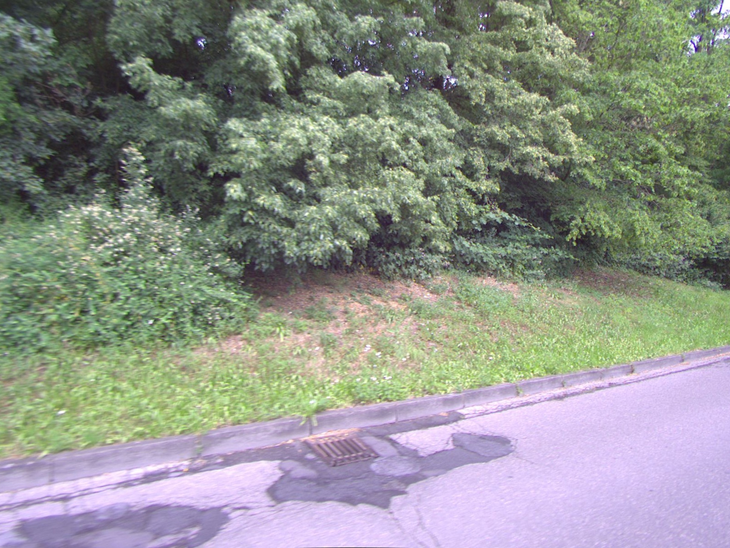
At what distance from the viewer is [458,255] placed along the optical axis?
11.5 m

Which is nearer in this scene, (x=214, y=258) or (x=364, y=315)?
(x=214, y=258)

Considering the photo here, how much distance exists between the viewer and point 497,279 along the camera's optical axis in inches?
438

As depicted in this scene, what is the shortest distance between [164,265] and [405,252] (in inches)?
207

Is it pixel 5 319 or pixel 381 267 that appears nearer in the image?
pixel 5 319

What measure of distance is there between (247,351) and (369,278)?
162 inches

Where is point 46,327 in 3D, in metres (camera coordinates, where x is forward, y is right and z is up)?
(4.67, -3.37, -0.54)

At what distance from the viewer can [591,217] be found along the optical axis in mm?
11332

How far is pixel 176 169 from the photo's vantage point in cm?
676

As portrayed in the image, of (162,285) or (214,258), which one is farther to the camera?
(214,258)

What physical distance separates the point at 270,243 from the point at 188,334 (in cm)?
152

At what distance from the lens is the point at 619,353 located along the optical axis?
25.8 feet

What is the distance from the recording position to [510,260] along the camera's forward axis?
11.6m

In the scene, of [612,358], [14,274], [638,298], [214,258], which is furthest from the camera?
[638,298]

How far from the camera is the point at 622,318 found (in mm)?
10238

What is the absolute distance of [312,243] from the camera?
5856 mm

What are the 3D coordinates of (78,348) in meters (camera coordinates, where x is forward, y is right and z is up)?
(4.70, -3.05, -0.76)

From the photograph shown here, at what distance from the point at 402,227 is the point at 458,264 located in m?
4.05

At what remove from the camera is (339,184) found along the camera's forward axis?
672 cm

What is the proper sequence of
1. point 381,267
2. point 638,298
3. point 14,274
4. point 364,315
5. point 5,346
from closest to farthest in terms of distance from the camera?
1. point 5,346
2. point 14,274
3. point 364,315
4. point 381,267
5. point 638,298

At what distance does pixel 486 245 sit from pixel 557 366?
498 cm

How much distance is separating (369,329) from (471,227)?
544cm

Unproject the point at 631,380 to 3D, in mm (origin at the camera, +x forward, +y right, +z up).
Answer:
(6977, 4085, -1574)
